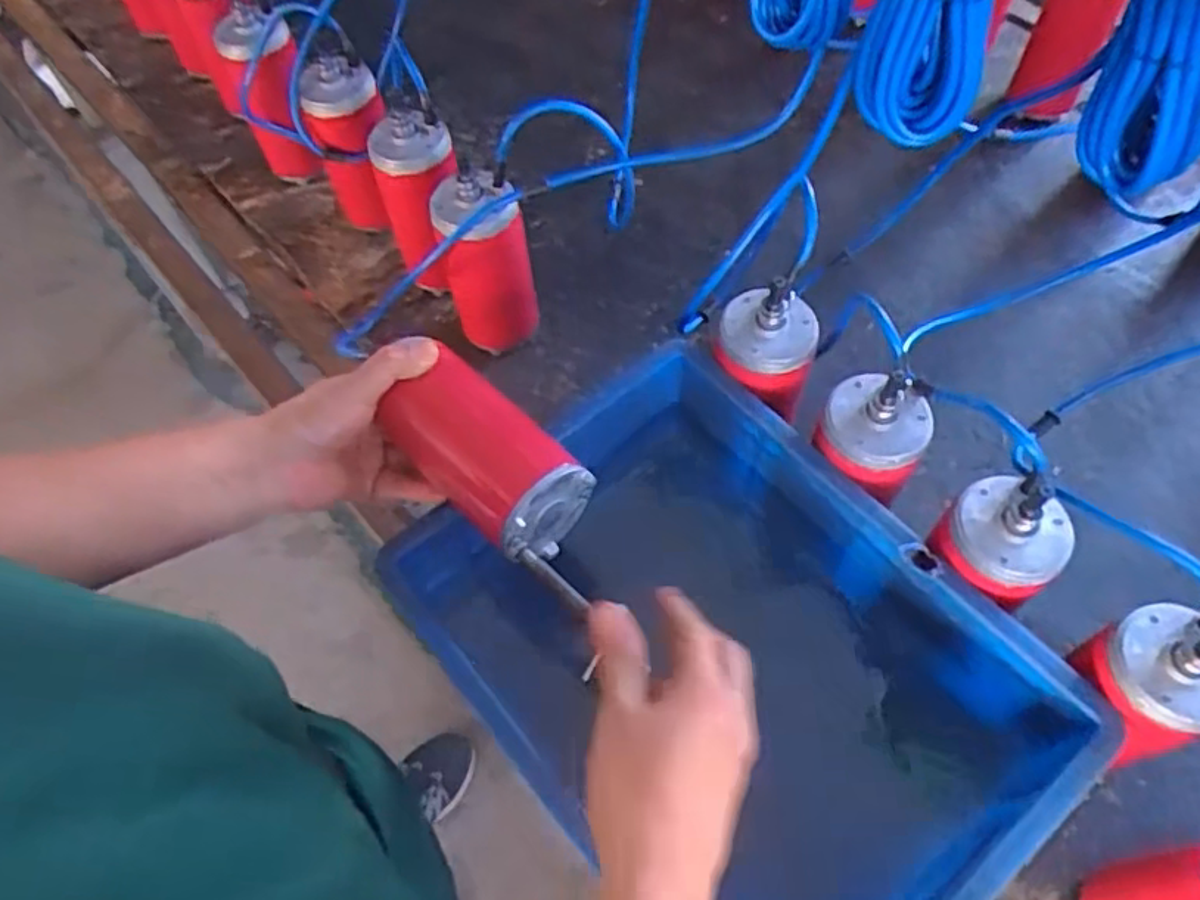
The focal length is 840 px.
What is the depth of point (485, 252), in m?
0.748
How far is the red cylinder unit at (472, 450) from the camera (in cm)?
55.5
